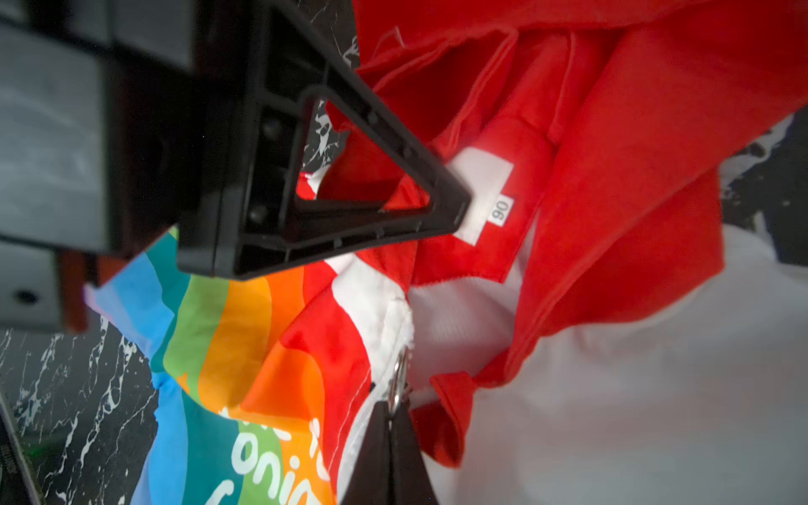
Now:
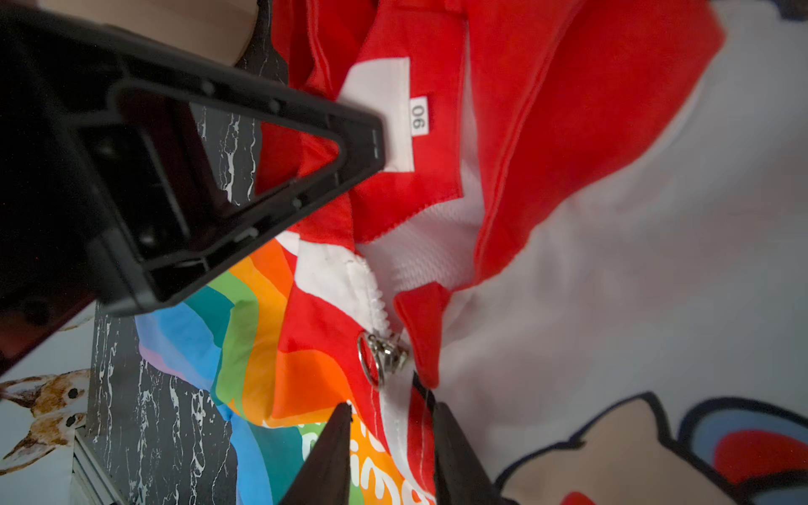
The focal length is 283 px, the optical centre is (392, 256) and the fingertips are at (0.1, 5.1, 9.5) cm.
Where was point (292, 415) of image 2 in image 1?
[258, 412]
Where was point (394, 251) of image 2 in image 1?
[434, 302]
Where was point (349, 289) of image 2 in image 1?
[380, 323]
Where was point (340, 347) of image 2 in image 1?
[337, 368]
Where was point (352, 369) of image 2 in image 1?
[336, 392]
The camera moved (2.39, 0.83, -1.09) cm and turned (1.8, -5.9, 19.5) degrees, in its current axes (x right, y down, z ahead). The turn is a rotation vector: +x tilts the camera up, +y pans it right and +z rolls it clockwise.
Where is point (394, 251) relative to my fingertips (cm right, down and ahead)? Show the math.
In image 1: (434, 302)
Lens distortion: small
Without the rotation = (434, 302) rotated by (-1.8, 5.9, -19.5) degrees = (479, 290)
Disparity in x = 479 - 394 = 85 px
Pixels from centre = 479 - 392 = 87 px
Depth = (focal length * move right - pixels from centre * move ahead) / disparity = (283 * 2.39 - 87 * (-1.09)) / 85 = (676.37 - (-94.83)) / 85 = 771.2 / 85 = 9.1 cm
Right of the camera = (x - centre x) * depth / focal length = (394 - 392) * 9.1 / 283 = 0.1 cm
Down from the camera = (y - centre y) * depth / focal length = (251 - 256) * 9.1 / 283 = -0.2 cm
From the fingertips = (right, down, depth) - fingertips = (0.1, -0.2, 9.1) - (0.1, 5.1, 9.5) = (0.0, -5.3, -0.4) cm
Between the fingers? no
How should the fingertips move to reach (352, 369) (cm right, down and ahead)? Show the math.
In image 1: (336, 392)
Lens distortion: small
Without the rotation = (336, 392) rotated by (-1.8, 5.9, -19.5) degrees = (415, 408)
Disparity in x = 415 - 352 = 63 px
Pixels from centre = 415 - 392 = 23 px
Depth = (focal length * move right - pixels from centre * move ahead) / disparity = (283 * 2.39 - 23 * (-1.09)) / 63 = (676.37 - (-25.07)) / 63 = 701.44 / 63 = 11.1 cm
Right of the camera ≈ -1.5 cm
Down from the camera ≈ 4.2 cm
From the fingertips = (right, down, depth) - fingertips = (-1.5, 4.2, 11.1) - (0.1, 5.1, 9.5) = (-1.6, -0.9, 1.6) cm
Between the fingers? no
